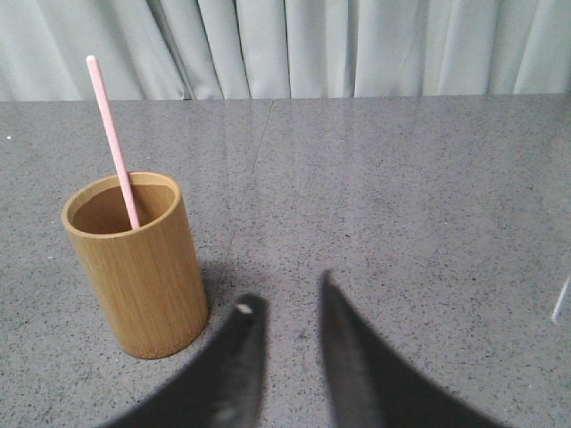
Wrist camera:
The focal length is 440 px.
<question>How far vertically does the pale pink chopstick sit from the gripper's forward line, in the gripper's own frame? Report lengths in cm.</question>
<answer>5.5 centimeters up</answer>
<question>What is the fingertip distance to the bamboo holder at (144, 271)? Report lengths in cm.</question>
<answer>Around 21.3 centimeters</answer>
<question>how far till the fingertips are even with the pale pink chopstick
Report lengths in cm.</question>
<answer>Around 23.7 centimeters</answer>
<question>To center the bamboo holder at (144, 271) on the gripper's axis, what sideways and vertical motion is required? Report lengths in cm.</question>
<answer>10.0 centimeters left, 8.0 centimeters down</answer>
